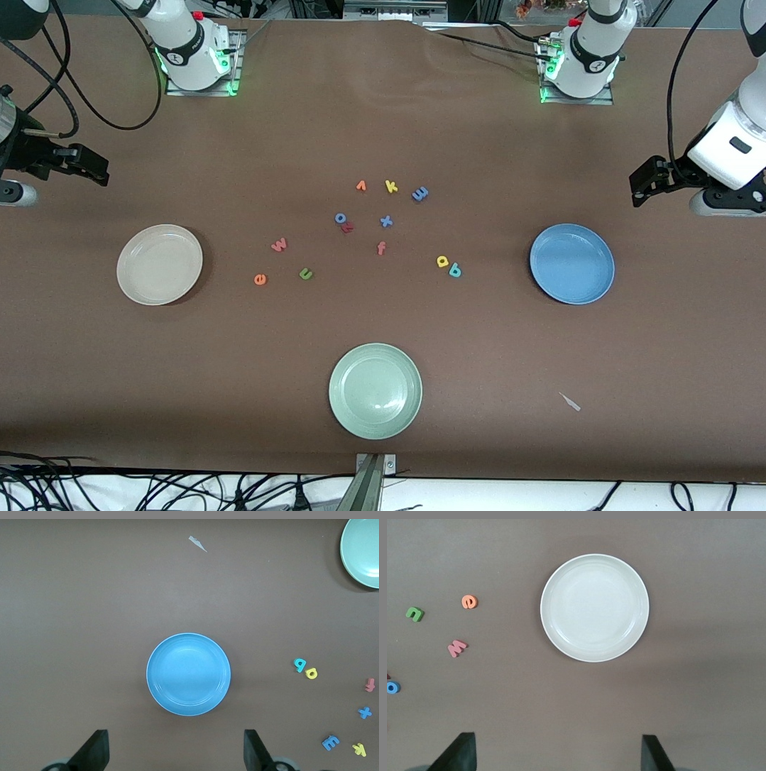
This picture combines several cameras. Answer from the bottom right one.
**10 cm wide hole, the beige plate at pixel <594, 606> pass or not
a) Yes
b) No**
b

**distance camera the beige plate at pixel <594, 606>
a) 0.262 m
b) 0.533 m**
b

